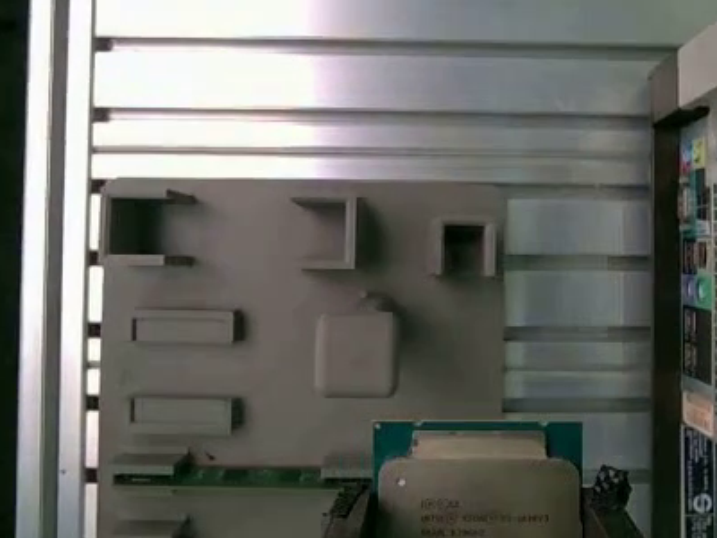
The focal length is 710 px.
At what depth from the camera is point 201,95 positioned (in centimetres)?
40.4

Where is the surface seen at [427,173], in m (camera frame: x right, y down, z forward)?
(0.039, -0.054, 0.394)

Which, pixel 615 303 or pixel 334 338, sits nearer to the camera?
pixel 334 338

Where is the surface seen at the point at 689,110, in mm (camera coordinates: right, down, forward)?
(161, -77, 328)

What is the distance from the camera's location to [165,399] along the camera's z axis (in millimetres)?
391

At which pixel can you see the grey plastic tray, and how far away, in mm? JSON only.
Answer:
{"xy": [293, 332], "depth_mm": 395}

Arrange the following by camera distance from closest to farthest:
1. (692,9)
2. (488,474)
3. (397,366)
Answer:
(488,474) < (397,366) < (692,9)

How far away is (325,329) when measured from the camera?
0.25m

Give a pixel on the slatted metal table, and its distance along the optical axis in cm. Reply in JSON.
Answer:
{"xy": [398, 11], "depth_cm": 39.3}

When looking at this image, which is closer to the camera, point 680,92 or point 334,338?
point 334,338

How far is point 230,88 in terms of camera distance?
1.319ft

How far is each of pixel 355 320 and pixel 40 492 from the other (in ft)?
0.85

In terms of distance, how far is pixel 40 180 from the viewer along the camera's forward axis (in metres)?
0.41

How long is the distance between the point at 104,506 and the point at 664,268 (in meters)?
0.33

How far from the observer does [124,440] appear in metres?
0.40

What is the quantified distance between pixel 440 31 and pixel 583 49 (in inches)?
3.22

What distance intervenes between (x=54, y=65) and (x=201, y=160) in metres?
0.10

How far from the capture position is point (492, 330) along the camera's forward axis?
38.7 cm

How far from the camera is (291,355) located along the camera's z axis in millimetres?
395
